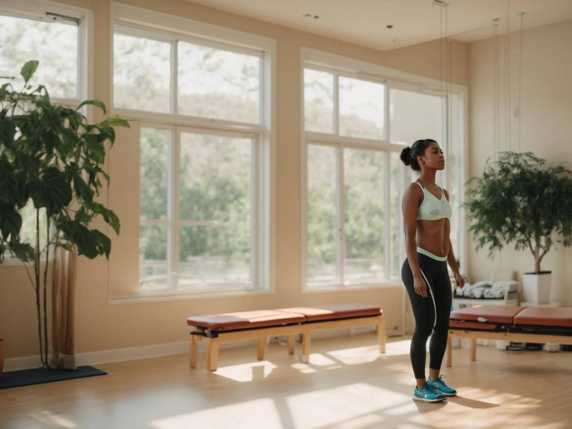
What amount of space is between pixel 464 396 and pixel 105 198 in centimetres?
321

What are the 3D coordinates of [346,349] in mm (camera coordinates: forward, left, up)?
(6170, -555, -1233)

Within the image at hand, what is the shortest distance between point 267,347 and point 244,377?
1359 mm

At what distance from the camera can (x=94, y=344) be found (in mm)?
5498

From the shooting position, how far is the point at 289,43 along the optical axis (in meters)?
6.79

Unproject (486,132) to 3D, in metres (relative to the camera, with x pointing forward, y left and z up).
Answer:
(8.15, -2.42, 0.99)

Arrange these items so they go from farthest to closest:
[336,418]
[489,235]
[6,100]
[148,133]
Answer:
1. [489,235]
2. [148,133]
3. [6,100]
4. [336,418]

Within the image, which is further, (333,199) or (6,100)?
(333,199)

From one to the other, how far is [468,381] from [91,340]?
2938 mm

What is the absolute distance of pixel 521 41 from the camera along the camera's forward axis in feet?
25.2

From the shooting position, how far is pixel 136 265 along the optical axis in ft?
19.3

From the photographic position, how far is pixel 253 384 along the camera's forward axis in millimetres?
4707

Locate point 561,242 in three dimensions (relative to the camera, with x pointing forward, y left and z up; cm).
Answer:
(706, -289, -29)

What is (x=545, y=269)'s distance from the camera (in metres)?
7.50

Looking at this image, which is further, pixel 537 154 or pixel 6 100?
pixel 537 154

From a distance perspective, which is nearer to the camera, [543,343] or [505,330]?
[505,330]

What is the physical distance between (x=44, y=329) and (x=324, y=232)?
3074 millimetres

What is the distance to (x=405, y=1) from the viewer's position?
588 centimetres

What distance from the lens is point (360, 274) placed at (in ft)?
24.5

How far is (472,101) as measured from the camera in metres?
8.31

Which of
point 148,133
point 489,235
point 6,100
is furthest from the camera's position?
point 489,235

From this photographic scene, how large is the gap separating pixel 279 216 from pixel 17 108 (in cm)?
257

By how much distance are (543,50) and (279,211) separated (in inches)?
140
